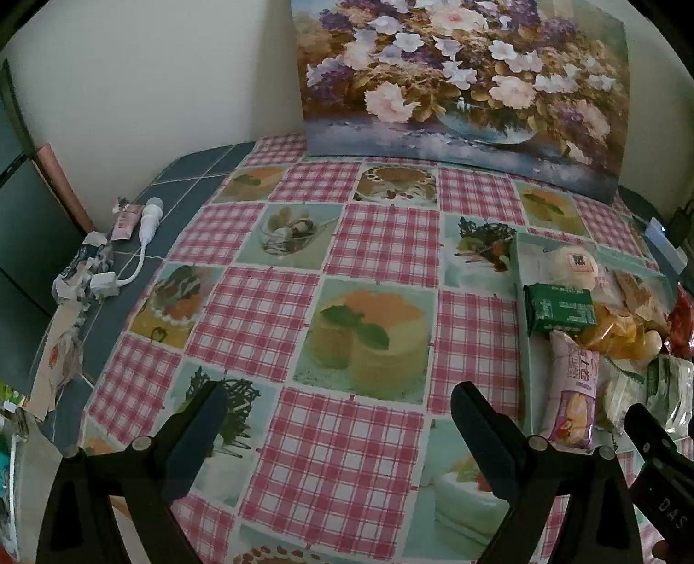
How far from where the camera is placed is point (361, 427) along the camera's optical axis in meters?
0.201

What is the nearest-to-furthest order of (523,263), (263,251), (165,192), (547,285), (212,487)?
(212,487) < (547,285) < (523,263) < (263,251) < (165,192)

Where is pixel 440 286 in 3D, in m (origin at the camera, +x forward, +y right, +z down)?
(0.278, 0.095, 0.004)

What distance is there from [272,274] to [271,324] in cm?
6.6

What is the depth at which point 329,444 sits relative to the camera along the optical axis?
195 millimetres

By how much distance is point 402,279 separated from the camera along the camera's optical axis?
0.289 meters

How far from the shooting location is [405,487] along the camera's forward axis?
0.543ft

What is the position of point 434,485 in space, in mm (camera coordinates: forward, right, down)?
(163, 68, 150)

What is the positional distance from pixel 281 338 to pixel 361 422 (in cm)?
11.0

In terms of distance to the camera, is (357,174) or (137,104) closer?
(357,174)

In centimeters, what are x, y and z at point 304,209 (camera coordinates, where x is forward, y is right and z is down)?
(38.0, -5.9, -10.1)

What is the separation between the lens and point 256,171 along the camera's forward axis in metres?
0.481

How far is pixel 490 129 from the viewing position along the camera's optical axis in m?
0.365

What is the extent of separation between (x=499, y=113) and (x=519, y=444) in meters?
0.467

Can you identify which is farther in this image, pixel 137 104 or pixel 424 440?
pixel 137 104

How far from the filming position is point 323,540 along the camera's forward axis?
0.140 metres

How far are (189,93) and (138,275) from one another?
49.1 centimetres

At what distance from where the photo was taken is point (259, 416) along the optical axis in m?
0.213

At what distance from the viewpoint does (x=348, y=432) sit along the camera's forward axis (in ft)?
0.655

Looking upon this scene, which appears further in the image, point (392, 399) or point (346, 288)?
point (346, 288)

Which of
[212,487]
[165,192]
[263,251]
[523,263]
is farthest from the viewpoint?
[165,192]

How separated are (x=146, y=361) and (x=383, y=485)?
282mm

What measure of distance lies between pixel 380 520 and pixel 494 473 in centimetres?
14.4
